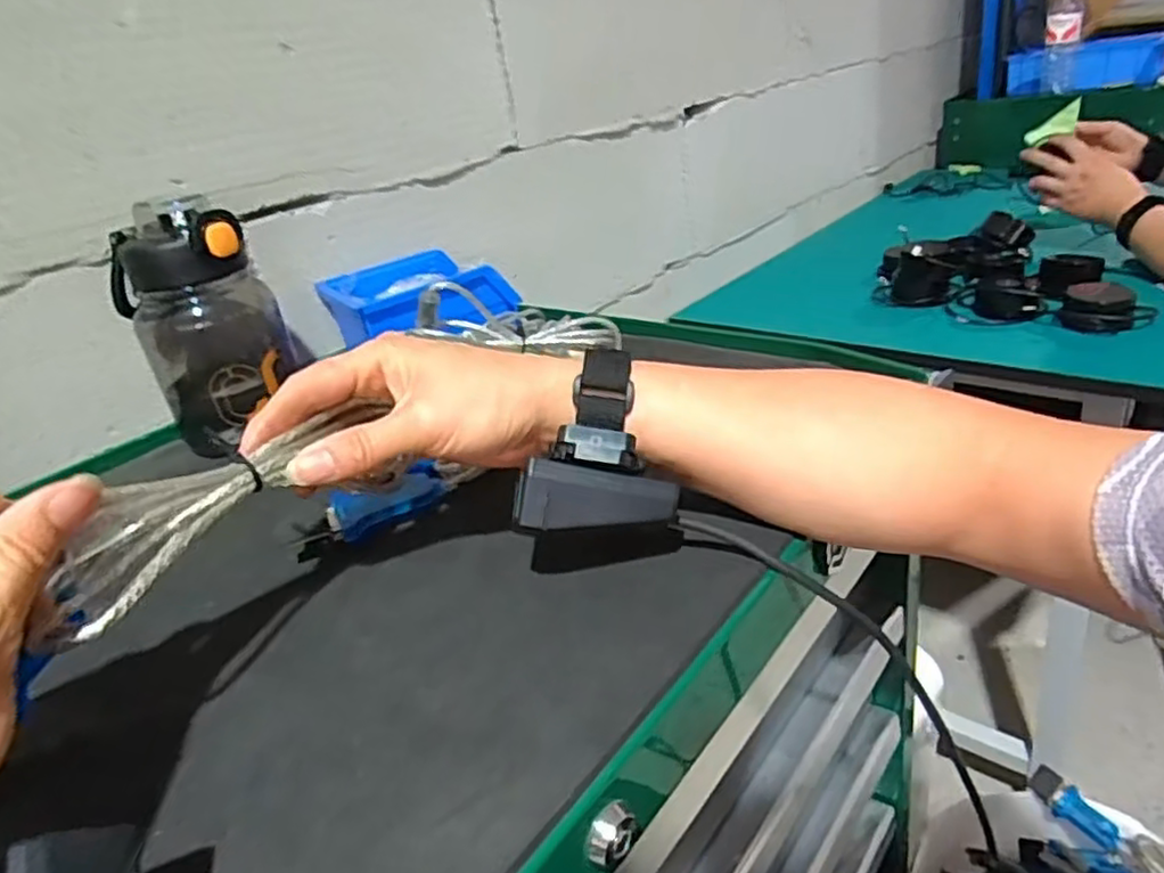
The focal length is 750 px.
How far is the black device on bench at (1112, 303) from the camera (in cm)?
81.4
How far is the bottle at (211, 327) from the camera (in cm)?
51.5
